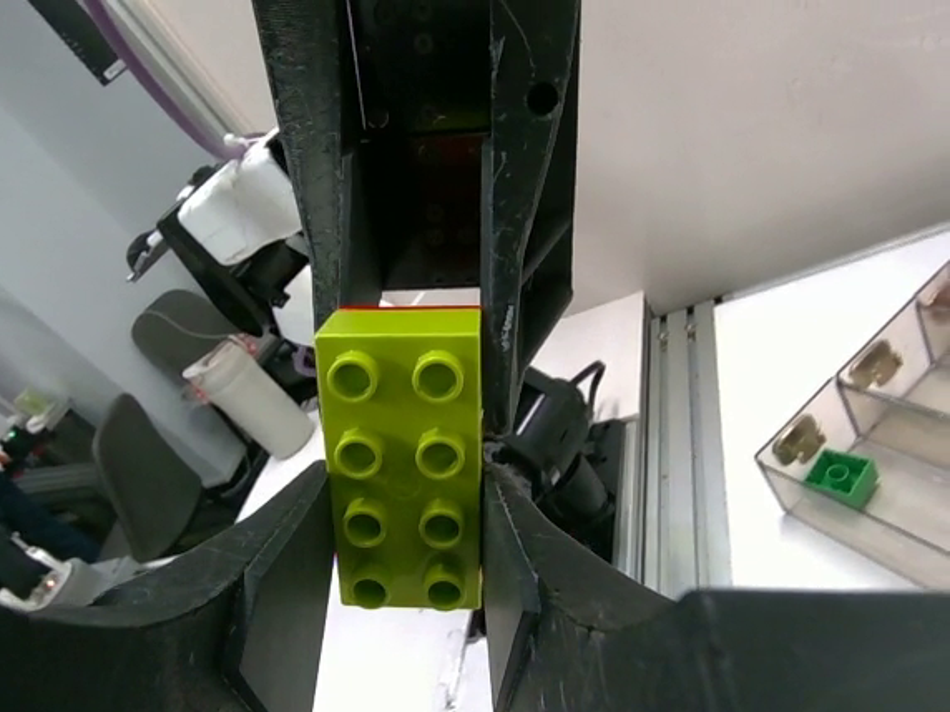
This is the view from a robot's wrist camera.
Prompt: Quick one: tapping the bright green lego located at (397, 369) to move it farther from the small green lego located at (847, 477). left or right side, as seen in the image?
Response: right

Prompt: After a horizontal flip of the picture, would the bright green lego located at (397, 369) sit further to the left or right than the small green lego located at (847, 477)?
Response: right

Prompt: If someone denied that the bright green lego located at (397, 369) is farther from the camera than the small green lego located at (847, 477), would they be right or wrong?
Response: right

